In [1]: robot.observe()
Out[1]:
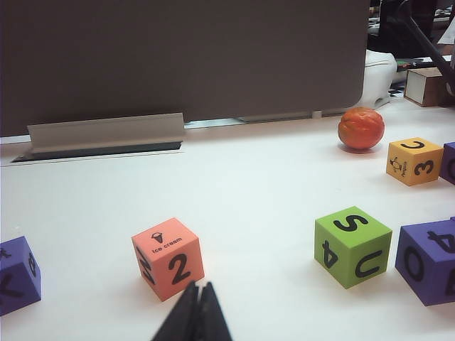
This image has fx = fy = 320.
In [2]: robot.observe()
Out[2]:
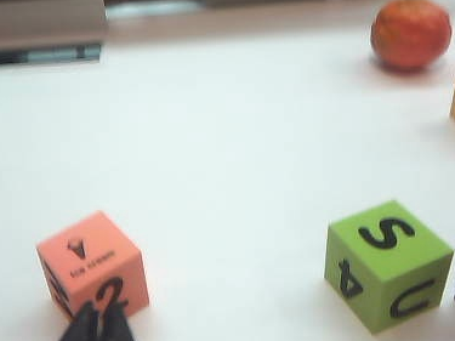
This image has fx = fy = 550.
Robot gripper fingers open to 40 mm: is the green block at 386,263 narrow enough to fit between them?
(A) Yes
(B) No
(B) No
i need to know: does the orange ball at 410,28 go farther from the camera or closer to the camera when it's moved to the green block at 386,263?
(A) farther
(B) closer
(B) closer
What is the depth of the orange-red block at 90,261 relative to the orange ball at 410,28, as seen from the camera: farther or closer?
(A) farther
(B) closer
(B) closer
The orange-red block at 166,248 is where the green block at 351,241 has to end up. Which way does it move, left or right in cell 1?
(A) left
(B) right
(A) left
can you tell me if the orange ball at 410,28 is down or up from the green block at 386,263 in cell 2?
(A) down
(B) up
(B) up
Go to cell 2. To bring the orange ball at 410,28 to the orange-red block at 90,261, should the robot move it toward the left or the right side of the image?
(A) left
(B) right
(A) left
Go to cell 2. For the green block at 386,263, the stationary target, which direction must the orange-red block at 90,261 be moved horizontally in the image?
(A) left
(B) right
(B) right
